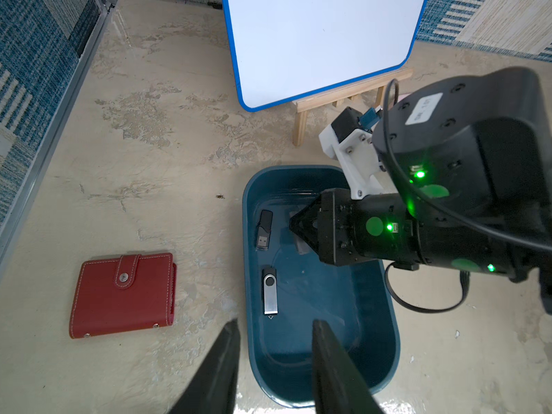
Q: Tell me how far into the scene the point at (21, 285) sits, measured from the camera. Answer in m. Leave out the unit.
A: 0.280
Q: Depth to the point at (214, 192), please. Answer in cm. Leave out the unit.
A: 35.0
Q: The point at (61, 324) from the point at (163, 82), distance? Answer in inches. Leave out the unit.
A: 14.4
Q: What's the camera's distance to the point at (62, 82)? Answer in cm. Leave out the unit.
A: 38.9
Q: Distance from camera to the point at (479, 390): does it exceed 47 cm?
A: no
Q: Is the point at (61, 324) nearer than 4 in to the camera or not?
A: no
